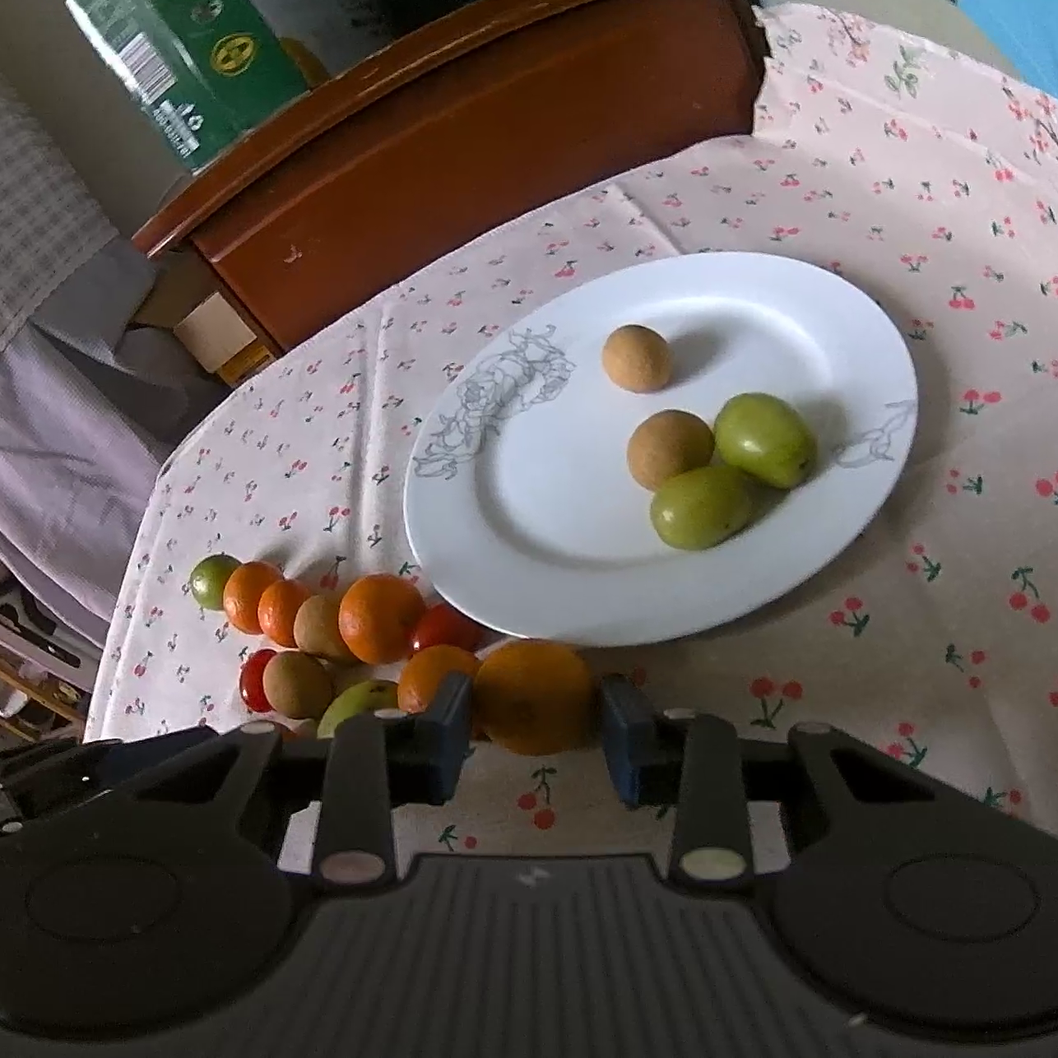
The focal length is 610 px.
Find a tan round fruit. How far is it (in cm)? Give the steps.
Position in the image: (674, 441)
Endpoints: (627, 466), (707, 425)
Size in pixels = √((707 − 627)² + (466 − 425)²) = 90 px
Real size ≈ 2.9 cm
Depth = focal length × real size / size in pixels = 610 × 2.9 / 90 = 19.7 cm
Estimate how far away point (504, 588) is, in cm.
19.8
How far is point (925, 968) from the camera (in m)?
0.036
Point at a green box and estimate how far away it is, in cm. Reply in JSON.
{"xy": [199, 66], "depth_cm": 26.1}
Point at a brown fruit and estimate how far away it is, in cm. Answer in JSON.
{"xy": [317, 615], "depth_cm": 21.9}
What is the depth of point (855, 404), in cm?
17.9
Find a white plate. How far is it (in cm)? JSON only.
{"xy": [523, 508], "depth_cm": 22.8}
